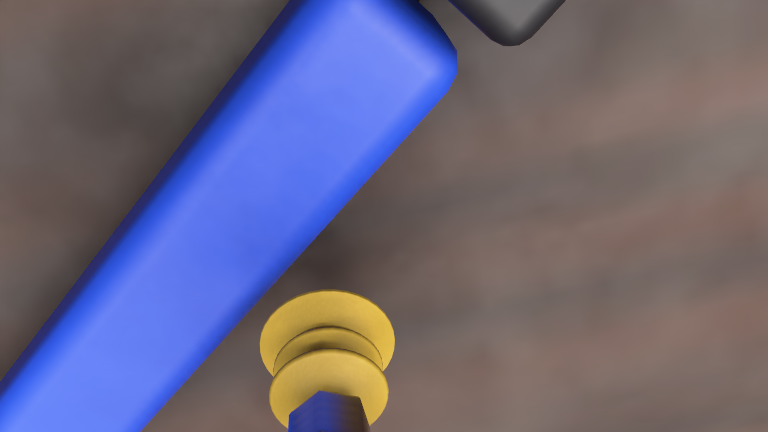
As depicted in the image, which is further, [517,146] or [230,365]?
[230,365]

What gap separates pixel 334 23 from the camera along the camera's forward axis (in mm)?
92

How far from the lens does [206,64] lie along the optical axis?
0.12m

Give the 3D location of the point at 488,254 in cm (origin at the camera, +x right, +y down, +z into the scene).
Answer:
(2.3, 0.8, 14.5)

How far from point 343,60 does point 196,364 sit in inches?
2.49

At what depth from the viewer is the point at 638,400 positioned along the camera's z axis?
6.73 inches

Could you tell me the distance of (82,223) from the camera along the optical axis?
13.2 centimetres

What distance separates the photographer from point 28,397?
0.393 feet

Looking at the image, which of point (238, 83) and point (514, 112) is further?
point (514, 112)

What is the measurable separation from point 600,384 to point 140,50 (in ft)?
0.43

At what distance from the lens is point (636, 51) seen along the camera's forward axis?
125 millimetres

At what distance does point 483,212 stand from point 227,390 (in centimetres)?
7.4

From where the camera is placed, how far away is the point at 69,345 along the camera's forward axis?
0.377 feet

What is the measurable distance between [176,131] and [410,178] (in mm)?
46

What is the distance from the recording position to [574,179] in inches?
5.41

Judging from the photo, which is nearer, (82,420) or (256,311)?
(82,420)

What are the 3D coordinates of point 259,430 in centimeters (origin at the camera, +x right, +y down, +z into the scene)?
(-3.1, 5.3, 16.4)

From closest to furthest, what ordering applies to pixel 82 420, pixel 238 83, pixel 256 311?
pixel 238 83, pixel 82 420, pixel 256 311

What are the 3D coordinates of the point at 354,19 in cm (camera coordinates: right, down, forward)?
(-0.4, -2.7, 9.2)

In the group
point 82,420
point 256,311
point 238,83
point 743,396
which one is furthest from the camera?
point 743,396

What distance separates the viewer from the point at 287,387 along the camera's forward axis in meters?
0.11
